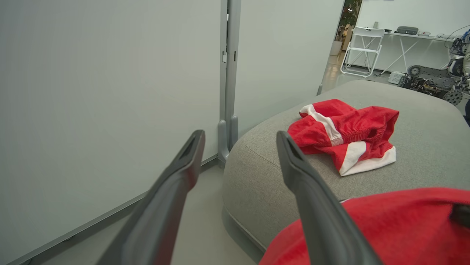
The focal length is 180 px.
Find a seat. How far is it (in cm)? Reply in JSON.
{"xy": [374, 33], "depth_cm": 261.6}
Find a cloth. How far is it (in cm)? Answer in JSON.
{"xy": [345, 131], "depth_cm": 32.2}
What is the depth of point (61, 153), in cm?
37.6
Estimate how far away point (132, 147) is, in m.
0.492
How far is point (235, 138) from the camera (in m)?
0.807
